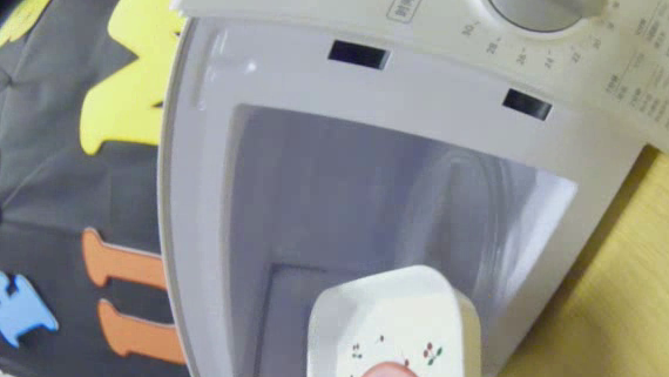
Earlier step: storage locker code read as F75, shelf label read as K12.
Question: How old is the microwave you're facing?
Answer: I can't tell from the photo.

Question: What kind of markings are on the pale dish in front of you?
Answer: Small red and green plant-like designs.

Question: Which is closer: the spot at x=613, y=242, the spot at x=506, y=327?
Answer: The spot at x=613, y=242

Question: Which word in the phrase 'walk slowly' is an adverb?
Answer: Slowly

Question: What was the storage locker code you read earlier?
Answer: F75

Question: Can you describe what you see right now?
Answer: An open microwave with a cream-coloured dish at its opening, next to a black surface with colourful letter-like shapes and a patch of light wood.

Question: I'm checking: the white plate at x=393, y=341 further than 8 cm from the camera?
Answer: Yes

